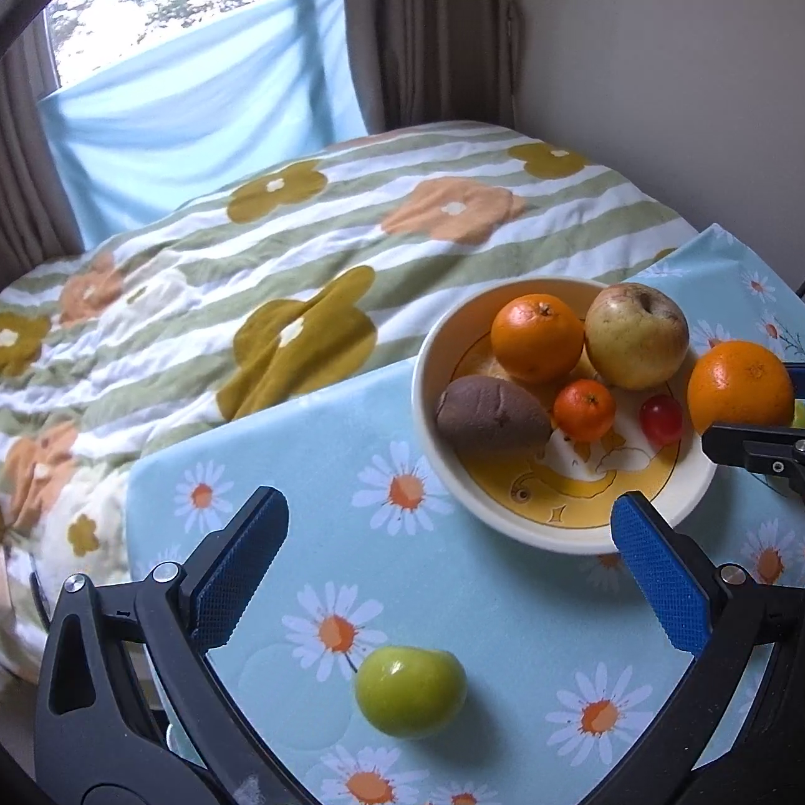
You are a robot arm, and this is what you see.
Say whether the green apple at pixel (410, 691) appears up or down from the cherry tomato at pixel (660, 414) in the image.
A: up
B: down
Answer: B
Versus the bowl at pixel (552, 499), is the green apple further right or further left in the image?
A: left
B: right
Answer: A
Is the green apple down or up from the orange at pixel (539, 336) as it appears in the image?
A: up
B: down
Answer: B
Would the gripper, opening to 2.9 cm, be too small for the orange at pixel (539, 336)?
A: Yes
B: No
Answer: A
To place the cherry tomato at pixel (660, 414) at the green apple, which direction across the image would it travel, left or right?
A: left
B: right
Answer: A
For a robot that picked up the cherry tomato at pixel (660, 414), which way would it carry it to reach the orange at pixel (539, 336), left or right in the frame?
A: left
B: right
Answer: A
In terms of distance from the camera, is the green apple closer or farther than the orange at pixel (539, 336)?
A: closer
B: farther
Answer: A
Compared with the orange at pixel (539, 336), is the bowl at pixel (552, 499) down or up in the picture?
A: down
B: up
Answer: A
